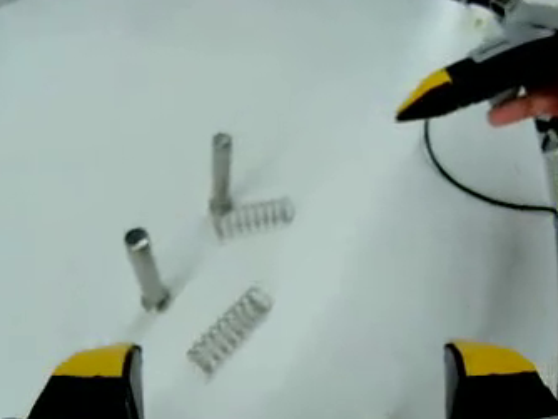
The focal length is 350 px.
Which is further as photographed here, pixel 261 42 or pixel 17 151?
pixel 261 42

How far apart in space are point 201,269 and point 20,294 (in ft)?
0.383

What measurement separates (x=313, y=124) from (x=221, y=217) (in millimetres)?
144

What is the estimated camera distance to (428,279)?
21.6 cm

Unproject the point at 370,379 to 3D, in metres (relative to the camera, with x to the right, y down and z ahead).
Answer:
(0.047, 0.091, 0.168)

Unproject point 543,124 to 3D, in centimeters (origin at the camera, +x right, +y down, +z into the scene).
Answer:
(70.0, -21.2, 72.7)

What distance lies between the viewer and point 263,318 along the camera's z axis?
18.8 cm

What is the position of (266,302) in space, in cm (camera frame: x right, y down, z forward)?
(-0.7, 5.2, 19.4)

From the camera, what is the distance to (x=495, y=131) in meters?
0.375

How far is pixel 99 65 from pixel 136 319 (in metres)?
0.332

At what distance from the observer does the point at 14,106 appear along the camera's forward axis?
0.294 m

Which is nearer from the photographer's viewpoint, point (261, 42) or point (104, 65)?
point (104, 65)

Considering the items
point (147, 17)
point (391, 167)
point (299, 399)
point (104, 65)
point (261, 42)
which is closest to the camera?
point (299, 399)

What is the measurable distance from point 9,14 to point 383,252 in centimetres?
88.2

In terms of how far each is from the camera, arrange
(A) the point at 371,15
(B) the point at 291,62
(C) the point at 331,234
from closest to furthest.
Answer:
(C) the point at 331,234, (B) the point at 291,62, (A) the point at 371,15

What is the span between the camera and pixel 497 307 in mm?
203

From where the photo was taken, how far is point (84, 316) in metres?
0.170

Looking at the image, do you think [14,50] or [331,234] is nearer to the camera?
[331,234]

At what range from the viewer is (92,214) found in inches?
8.61

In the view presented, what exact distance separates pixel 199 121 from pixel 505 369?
29.3 cm

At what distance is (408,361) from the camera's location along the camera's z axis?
176mm

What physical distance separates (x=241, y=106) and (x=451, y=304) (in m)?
0.254

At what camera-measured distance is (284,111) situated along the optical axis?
0.334 metres
